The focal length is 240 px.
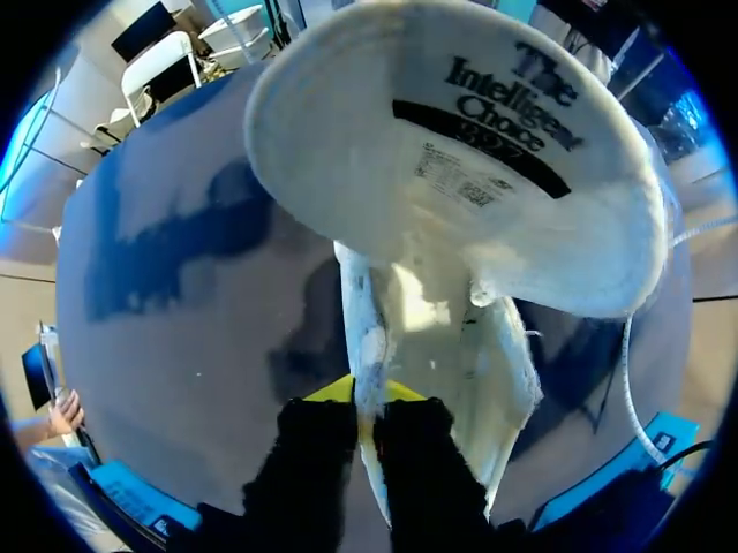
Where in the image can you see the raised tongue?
[461, 138]

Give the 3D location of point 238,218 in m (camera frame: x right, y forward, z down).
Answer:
(-0.114, 0.190, -0.057)

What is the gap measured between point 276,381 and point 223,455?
128 millimetres

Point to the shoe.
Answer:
(461, 357)

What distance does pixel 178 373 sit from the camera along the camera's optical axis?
0.183m

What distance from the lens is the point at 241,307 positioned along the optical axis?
184 mm

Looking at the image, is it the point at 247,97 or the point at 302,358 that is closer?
the point at 302,358

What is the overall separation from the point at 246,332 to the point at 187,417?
14.0 cm

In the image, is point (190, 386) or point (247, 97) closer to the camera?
point (190, 386)

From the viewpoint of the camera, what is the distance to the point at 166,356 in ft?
0.607

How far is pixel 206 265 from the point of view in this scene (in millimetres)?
189

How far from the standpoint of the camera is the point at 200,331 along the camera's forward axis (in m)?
0.185

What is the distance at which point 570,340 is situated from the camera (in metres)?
0.168

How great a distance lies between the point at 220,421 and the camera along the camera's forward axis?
177 millimetres

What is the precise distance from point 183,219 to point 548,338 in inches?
14.59

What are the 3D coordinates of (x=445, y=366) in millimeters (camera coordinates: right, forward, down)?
(54, 155, 58)

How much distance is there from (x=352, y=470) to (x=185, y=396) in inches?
7.22

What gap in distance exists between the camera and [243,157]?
0.641 feet
